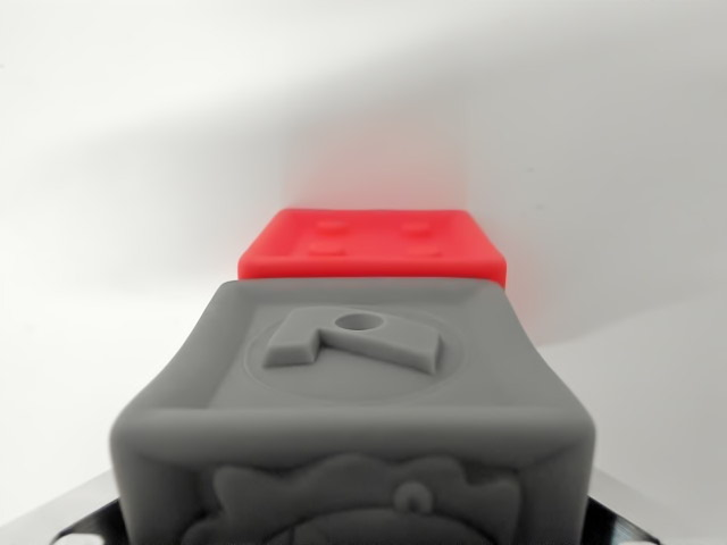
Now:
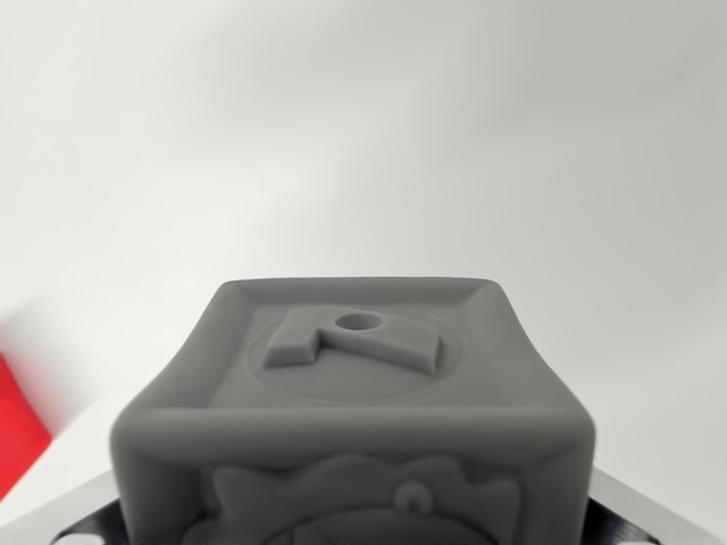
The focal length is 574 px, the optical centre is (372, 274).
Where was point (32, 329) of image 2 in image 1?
[541, 199]
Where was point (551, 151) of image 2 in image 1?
out of view
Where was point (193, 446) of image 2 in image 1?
on the gripper
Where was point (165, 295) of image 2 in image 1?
out of view
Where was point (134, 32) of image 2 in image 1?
out of view
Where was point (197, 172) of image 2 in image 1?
out of view
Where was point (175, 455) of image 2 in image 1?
on the gripper
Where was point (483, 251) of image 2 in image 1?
out of view
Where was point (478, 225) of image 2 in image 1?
out of view
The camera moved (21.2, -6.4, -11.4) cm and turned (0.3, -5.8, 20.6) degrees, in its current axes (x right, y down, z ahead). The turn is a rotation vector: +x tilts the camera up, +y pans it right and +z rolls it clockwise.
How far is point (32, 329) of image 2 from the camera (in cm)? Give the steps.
Match in image 1: (541, 199)
Lens distortion: small
Without the rotation = (541, 199) rotated by (-0.3, 5.8, -20.6) degrees = (566, 133)
Parallax in x = 566 - 32 = 534 px
Pixels from centre = 566 - 372 = 194 px
Depth = (focal length · move right - pixels from centre · move ahead) / parallax = (574 · 21.2 - 194 · (-11.4)) / 534 = (12168.8 - (-2211.6)) / 534 = 14380.4 / 534 = 26.9 cm
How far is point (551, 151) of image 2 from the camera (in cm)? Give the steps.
Match in image 1: out of view, so can't triangulate
Depth ≈ 24.7 cm
